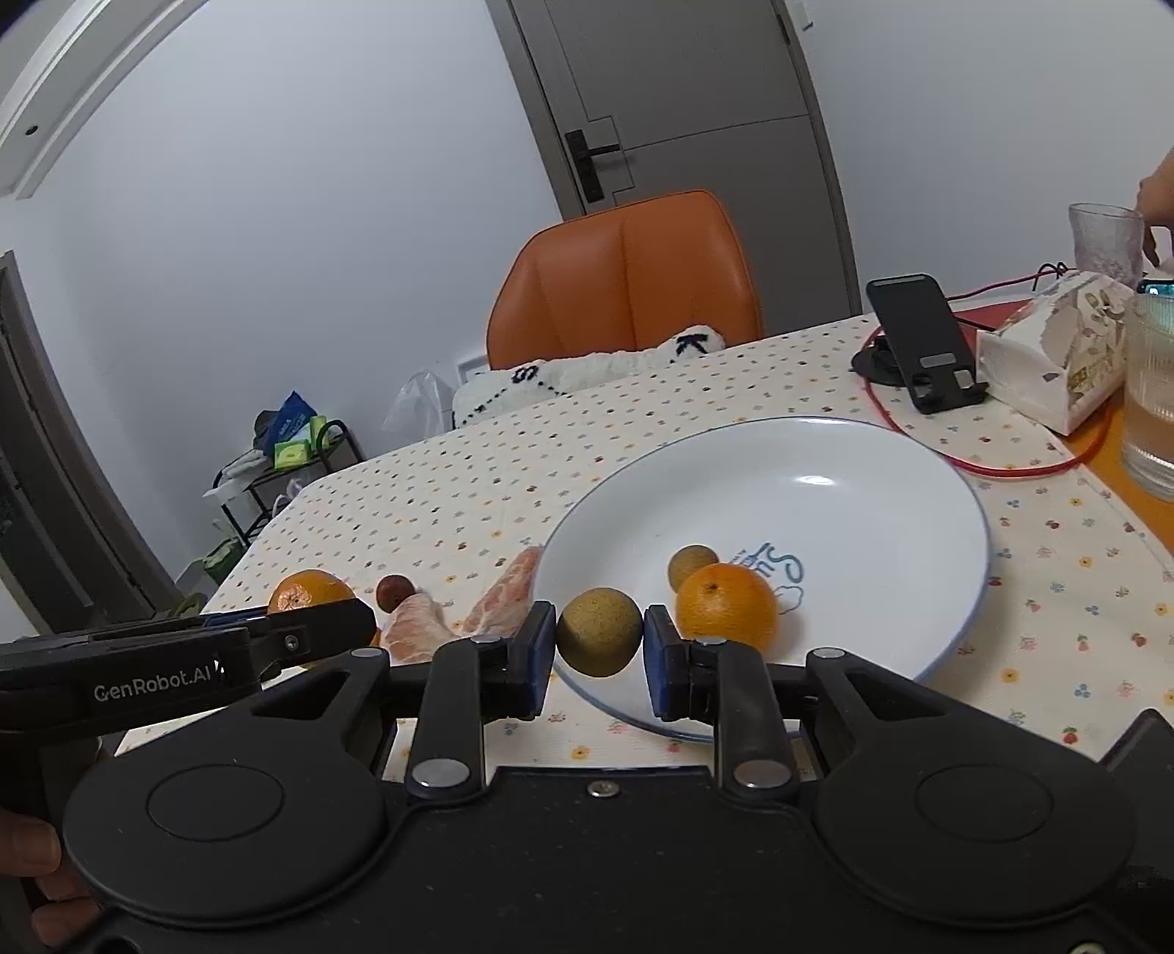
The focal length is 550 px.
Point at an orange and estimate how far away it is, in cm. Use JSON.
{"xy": [727, 601], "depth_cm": 20.8}
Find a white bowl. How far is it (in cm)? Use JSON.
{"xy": [870, 541], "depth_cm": 24.6}
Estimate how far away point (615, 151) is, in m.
1.466
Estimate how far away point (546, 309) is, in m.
0.898
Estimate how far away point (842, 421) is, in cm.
28.5
